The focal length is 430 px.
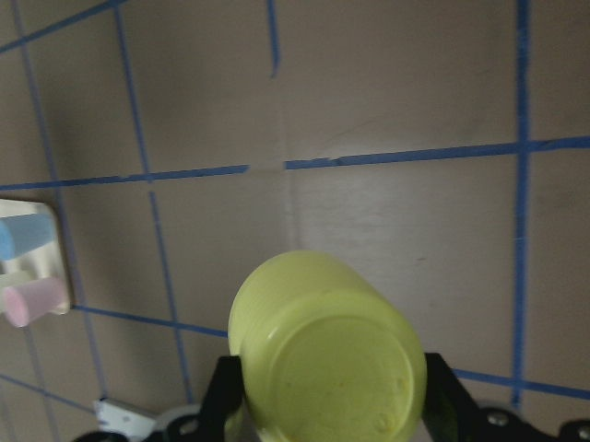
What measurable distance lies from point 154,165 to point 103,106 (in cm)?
12.4

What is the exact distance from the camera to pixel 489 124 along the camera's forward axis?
389 millimetres

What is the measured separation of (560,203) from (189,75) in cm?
43.9

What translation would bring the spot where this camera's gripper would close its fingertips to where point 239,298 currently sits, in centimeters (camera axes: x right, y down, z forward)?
(-3.6, -2.4, 2.3)

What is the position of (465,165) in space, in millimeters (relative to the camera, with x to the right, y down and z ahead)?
(160, -53, 408)

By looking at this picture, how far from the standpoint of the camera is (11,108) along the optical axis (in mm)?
759

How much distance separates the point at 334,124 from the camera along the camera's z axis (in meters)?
0.464

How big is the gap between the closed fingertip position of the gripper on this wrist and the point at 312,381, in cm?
2.9

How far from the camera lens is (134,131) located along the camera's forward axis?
619 mm

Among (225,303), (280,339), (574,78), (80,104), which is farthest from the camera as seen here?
(80,104)

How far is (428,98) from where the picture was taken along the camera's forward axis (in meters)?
0.410

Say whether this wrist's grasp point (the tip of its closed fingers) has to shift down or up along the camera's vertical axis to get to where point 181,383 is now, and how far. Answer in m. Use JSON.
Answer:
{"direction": "down", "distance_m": 0.215}

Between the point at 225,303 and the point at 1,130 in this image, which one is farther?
the point at 1,130

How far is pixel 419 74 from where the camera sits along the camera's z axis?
16.04 inches

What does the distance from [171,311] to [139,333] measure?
106 mm

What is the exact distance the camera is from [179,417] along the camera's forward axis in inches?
4.31

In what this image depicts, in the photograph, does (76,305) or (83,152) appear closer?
(83,152)

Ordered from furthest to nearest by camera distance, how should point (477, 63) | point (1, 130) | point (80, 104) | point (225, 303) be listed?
point (1, 130) → point (80, 104) → point (225, 303) → point (477, 63)

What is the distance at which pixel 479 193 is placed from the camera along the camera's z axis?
409 millimetres

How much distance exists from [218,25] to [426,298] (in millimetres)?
394

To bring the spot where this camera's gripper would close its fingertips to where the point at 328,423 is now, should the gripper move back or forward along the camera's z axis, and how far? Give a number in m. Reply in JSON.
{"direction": "back", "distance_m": 0.027}

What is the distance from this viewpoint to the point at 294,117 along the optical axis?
1.593 ft

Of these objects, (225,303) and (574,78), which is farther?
(225,303)

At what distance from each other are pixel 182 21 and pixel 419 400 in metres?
0.526

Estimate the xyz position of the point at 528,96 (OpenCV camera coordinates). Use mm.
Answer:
(199, -108, 368)

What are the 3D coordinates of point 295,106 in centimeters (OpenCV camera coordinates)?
(-0.2, -12.9, 48.1)

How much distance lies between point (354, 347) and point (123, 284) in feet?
2.211
